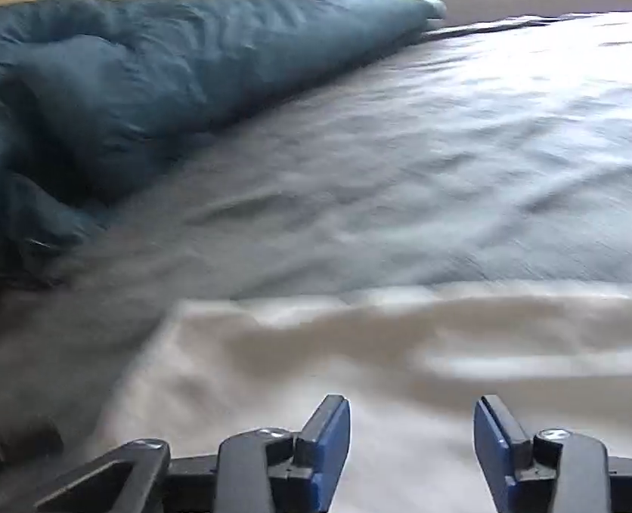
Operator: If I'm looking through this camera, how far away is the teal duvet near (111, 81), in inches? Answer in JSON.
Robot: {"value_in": 35.9}
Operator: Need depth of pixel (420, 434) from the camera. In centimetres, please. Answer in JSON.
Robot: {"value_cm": 26.8}
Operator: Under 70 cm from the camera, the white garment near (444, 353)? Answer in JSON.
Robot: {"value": true}
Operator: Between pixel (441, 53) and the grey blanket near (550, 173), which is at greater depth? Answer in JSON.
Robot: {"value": "pixel (441, 53)"}
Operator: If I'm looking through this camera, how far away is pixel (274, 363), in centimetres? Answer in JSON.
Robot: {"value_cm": 35.8}
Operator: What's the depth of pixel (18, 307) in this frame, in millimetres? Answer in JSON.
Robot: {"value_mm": 685}
